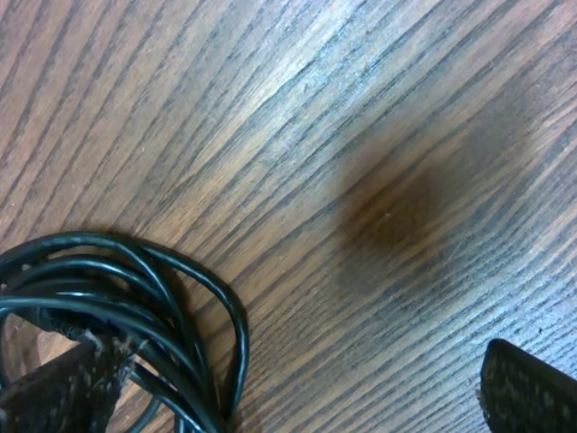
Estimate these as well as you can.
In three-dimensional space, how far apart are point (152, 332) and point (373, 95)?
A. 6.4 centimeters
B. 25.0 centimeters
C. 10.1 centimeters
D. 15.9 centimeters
C. 10.1 centimeters
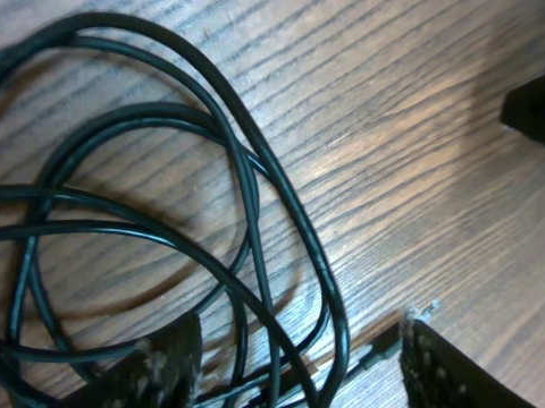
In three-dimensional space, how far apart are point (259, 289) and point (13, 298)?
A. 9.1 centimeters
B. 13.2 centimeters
A. 9.1 centimeters
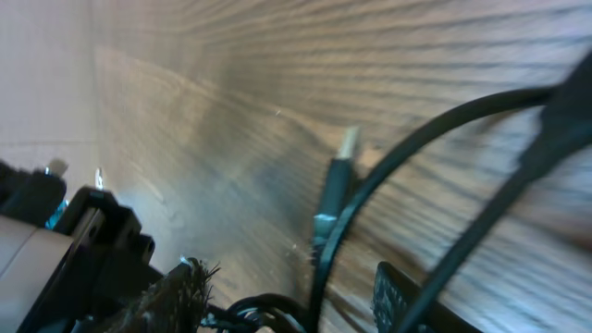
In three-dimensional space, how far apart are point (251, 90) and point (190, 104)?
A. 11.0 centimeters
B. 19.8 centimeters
A. 11.0 centimeters
